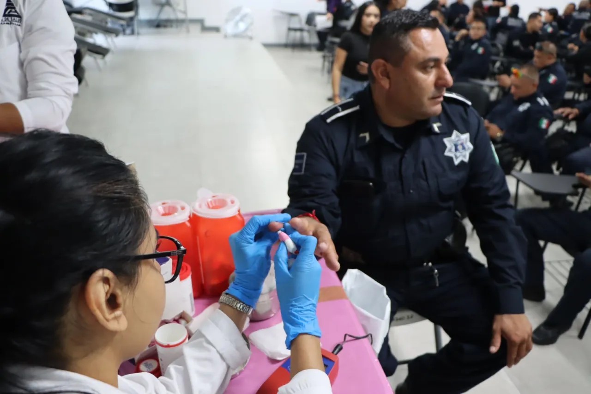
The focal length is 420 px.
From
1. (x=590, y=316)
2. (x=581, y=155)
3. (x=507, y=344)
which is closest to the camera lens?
(x=507, y=344)

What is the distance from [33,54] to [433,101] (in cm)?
124

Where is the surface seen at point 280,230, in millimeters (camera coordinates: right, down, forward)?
(-35, 80, 980)

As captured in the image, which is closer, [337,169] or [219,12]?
[337,169]

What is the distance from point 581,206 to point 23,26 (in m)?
3.71

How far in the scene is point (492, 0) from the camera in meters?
10.2

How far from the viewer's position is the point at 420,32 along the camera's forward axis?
1.40 m

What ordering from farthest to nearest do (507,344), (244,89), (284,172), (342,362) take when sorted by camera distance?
(244,89)
(284,172)
(507,344)
(342,362)

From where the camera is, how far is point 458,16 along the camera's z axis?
29.5 ft

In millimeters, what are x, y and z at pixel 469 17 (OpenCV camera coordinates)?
(2982, -3073, 7121)

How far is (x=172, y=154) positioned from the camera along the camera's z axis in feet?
12.3

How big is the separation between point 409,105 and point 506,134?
2.50m

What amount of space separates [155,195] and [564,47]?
7.28 meters

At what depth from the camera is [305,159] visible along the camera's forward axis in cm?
143

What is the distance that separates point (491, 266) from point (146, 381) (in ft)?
3.99

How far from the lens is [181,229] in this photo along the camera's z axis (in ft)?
3.39

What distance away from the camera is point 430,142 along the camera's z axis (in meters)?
1.48

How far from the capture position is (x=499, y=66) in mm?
6668

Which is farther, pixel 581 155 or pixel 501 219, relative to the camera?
pixel 581 155

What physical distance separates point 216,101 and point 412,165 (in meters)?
4.03

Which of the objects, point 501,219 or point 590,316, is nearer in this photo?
point 501,219

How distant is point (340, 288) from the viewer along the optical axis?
1.13 metres

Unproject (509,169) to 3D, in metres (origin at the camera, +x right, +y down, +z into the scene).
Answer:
(1.68, -0.21, 3.24)
